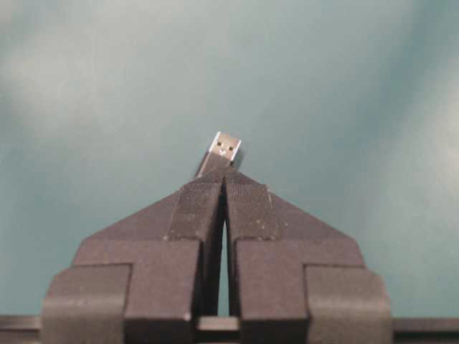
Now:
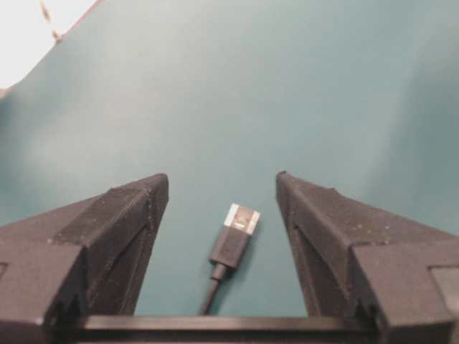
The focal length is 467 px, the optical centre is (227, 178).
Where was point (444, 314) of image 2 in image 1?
on the gripper
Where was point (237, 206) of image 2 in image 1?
moved
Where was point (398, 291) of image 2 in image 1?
on the gripper
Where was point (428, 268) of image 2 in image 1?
on the gripper
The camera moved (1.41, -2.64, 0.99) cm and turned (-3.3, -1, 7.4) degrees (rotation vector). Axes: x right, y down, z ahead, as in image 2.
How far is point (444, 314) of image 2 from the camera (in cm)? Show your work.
In image 1: it moves with the camera, so can't triangulate
Depth: about 6.5 cm
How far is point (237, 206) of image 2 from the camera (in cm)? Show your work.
In image 1: it moved, so can't triangulate
Depth: about 22.2 cm
